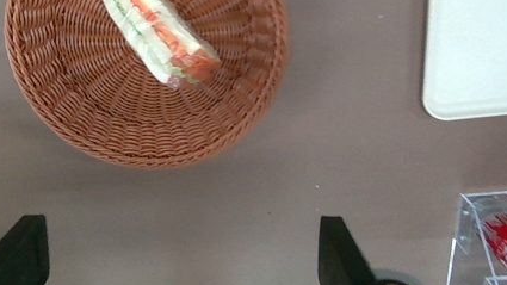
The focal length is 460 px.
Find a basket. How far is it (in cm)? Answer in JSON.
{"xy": [79, 74], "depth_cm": 53.8}
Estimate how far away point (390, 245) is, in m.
0.641
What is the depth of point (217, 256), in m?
0.638
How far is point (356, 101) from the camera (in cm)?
56.9
